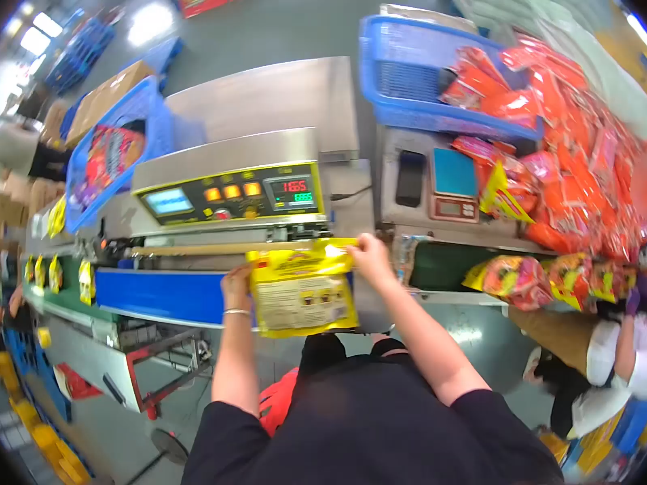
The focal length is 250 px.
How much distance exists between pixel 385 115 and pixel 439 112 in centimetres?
15.4

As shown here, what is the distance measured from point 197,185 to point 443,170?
2.132ft

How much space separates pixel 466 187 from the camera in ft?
2.12

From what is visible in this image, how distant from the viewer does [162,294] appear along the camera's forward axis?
88.7cm

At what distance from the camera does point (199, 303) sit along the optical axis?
915 millimetres

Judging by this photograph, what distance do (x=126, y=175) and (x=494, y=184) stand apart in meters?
1.01

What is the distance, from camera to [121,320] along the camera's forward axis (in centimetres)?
78.8

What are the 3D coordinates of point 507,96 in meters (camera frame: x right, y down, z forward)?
(0.566, -0.457, 0.507)

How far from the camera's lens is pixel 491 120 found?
1.760ft

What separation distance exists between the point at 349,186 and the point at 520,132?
0.59m

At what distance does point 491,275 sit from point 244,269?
58.9 cm

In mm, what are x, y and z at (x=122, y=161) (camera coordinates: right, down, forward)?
(-652, -264, 577)

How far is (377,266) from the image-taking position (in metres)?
0.47

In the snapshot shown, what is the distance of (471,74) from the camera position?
544mm

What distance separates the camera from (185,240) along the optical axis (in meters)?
0.53

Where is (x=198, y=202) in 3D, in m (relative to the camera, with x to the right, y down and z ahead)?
(-0.236, -0.075, 0.423)

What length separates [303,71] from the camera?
105.0 cm
